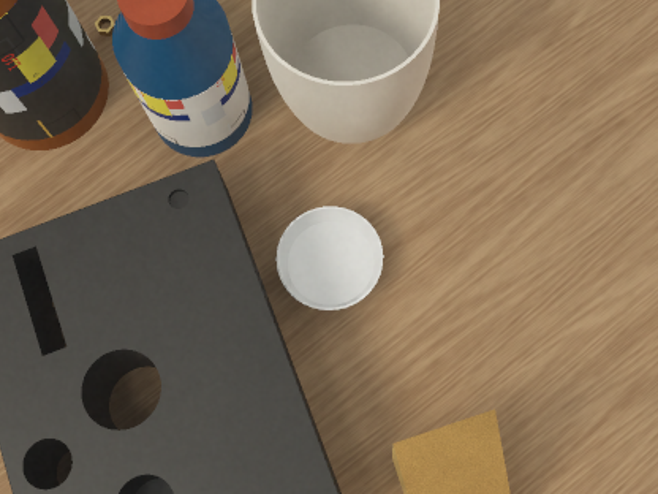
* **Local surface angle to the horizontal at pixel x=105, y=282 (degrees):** 0
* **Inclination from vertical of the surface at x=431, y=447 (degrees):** 34
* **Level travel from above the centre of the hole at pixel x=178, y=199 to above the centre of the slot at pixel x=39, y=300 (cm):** 7.8
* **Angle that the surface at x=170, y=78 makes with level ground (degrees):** 61
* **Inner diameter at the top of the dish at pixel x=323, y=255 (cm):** 5.1
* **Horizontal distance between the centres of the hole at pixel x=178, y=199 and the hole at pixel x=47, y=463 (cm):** 13.0
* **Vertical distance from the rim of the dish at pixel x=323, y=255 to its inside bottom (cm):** 1.0
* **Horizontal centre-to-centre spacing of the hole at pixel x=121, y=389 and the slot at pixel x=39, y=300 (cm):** 5.7
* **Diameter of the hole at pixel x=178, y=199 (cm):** 1.0
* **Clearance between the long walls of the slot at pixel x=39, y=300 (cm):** 1.2
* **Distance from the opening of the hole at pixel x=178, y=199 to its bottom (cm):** 0.3
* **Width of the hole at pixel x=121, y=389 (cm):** 3.6
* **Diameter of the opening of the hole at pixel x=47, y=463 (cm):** 2.2
